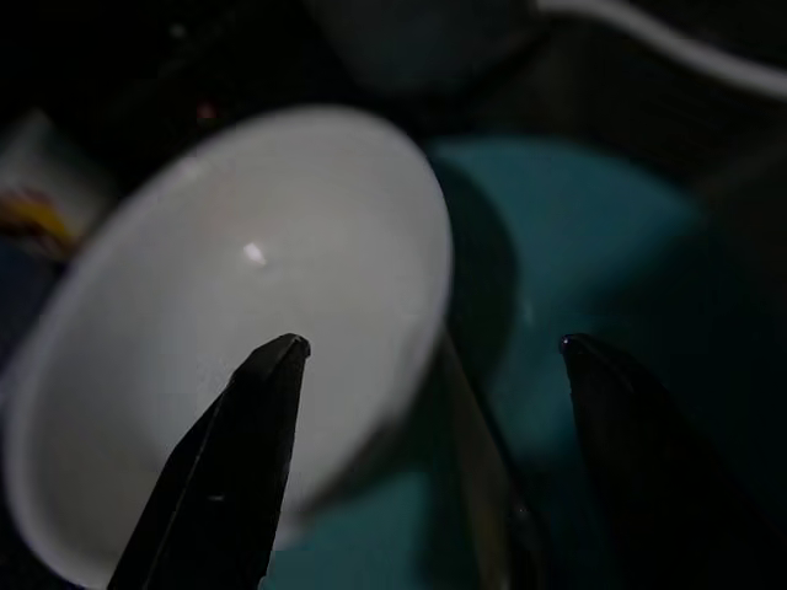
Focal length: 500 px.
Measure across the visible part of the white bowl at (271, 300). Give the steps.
Actual size ≈ 14.2 cm
Edges: (43, 560), (411, 142)
Size in the image = sqrt((411 - 43)^2 + (560 - 142)^2) = 557 px
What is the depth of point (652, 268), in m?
0.140
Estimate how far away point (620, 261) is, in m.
0.144
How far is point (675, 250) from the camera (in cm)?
13.9
